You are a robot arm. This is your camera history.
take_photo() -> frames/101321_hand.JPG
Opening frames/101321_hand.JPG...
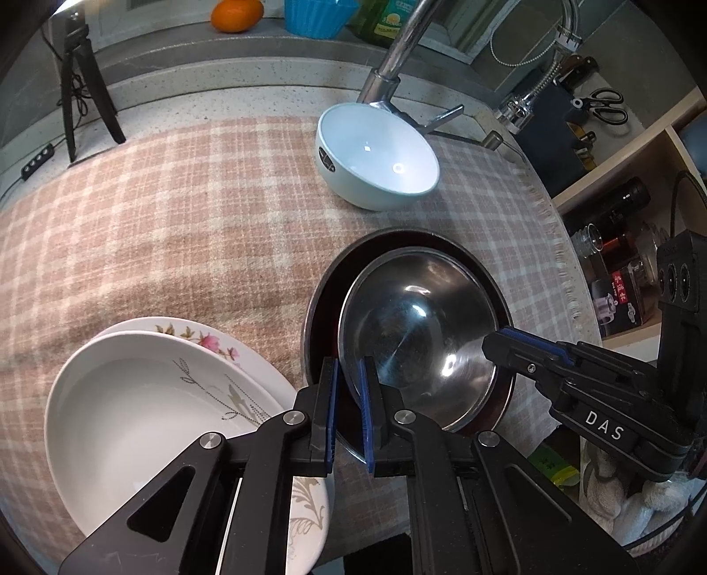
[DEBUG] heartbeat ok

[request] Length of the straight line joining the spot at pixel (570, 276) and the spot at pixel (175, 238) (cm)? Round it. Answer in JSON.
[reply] {"result_cm": 56}
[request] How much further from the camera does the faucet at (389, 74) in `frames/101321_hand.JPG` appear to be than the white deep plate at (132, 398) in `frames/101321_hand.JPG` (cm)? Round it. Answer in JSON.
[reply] {"result_cm": 10}
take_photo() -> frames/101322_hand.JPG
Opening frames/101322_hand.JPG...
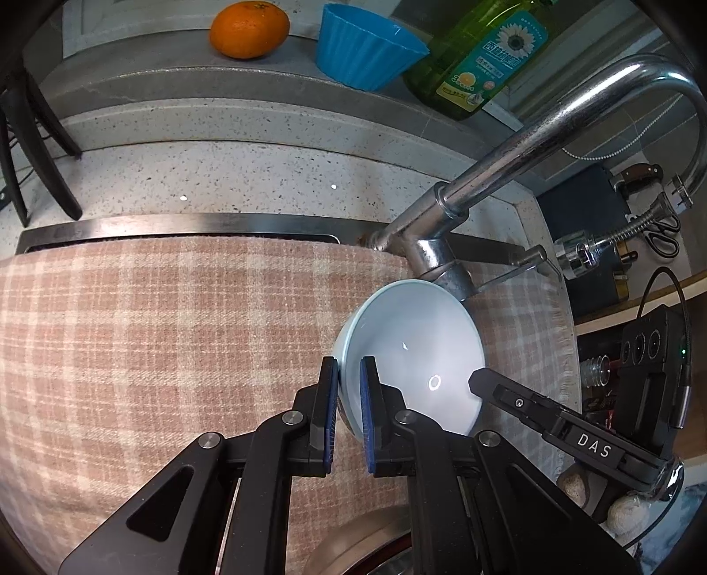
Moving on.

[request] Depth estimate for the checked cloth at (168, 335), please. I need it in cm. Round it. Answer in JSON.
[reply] {"result_cm": 14}
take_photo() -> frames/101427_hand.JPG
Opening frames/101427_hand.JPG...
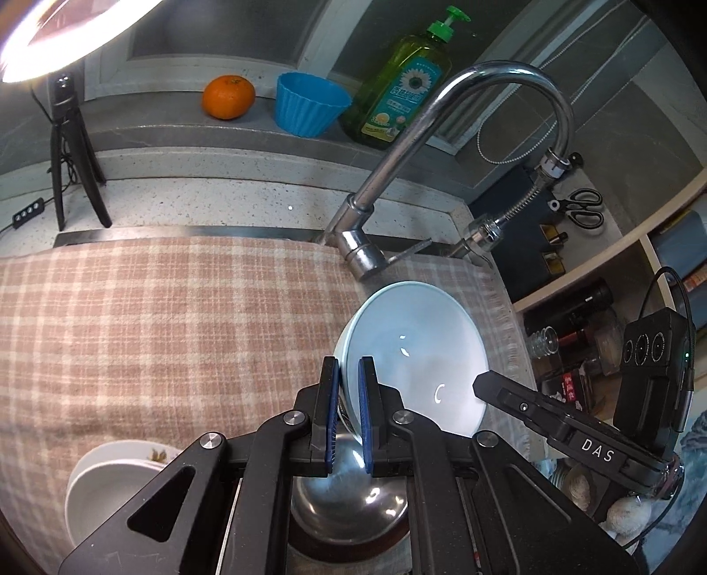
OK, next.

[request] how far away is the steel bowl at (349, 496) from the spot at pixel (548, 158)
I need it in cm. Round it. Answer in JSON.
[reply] {"result_cm": 39}
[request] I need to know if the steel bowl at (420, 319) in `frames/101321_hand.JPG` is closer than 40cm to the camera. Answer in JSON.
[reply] {"result": true}
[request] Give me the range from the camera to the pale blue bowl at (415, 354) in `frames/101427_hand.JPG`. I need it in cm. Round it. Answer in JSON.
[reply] {"result_cm": 17}
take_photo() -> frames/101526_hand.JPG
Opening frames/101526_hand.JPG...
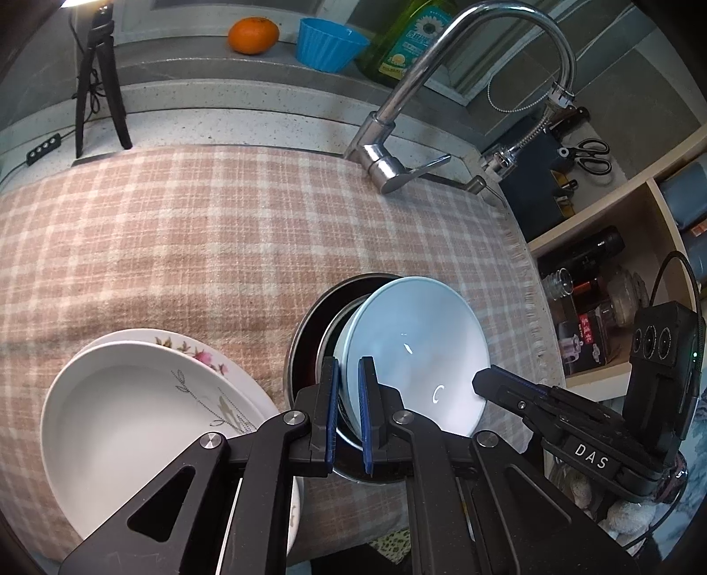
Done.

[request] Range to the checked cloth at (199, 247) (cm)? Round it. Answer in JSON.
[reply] {"result_cm": 21}
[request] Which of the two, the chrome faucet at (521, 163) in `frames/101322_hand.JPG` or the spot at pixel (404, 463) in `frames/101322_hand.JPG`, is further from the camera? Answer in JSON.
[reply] {"result": "chrome faucet at (521, 163) in `frames/101322_hand.JPG`"}
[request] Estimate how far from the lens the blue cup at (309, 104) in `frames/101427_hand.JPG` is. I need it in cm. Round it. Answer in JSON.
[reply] {"result_cm": 28}
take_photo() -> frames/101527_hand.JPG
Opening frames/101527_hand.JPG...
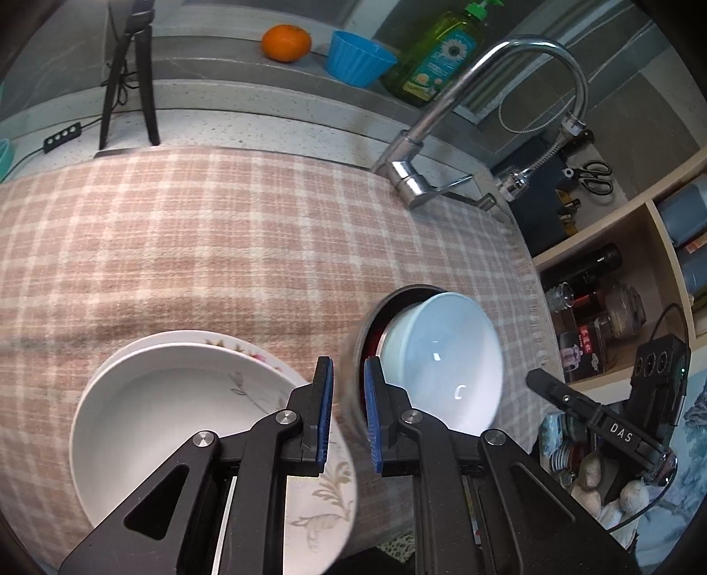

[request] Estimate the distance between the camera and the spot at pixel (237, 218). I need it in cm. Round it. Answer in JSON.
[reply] {"result_cm": 23}
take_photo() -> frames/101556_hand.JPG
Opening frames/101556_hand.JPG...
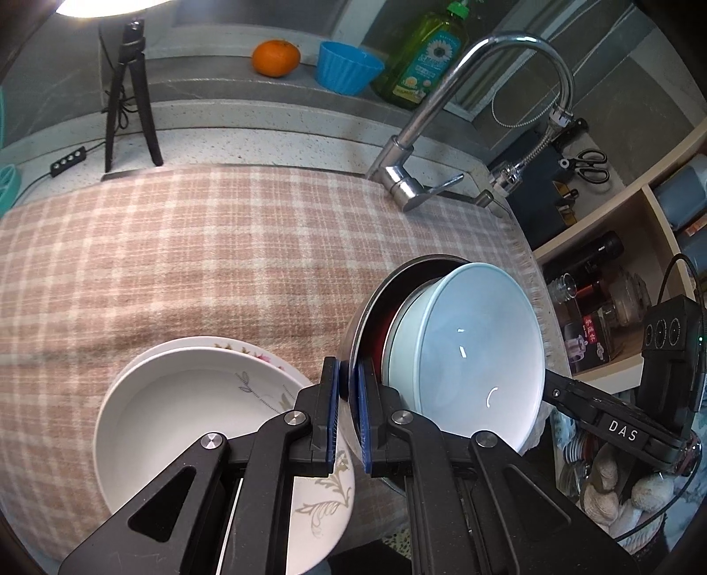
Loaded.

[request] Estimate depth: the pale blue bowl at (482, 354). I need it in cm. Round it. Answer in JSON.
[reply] {"result_cm": 14}
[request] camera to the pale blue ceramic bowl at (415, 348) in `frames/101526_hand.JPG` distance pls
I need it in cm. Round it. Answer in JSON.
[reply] {"result_cm": 17}
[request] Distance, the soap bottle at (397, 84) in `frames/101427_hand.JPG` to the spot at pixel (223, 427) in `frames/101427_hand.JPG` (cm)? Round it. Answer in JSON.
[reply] {"result_cm": 46}
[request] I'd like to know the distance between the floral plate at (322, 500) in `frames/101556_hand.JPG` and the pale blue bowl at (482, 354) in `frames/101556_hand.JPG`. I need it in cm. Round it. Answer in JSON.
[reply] {"result_cm": 15}
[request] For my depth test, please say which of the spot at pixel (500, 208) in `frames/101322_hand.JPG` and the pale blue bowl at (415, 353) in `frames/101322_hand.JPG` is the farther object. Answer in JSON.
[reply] {"result": "spot at pixel (500, 208) in `frames/101322_hand.JPG`"}
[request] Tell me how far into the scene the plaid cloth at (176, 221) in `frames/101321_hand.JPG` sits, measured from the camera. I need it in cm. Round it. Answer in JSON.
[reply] {"result_cm": 18}
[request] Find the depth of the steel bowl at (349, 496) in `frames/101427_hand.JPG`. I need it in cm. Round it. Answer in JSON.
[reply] {"result_cm": 18}
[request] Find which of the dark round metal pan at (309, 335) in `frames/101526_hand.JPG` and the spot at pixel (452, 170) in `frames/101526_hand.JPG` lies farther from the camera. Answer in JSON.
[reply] {"result": "spot at pixel (452, 170) in `frames/101526_hand.JPG`"}
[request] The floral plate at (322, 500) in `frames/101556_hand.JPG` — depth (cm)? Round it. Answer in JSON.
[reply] {"result_cm": 15}
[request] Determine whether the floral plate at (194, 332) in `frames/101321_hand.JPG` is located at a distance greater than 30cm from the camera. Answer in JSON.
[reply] {"result": false}
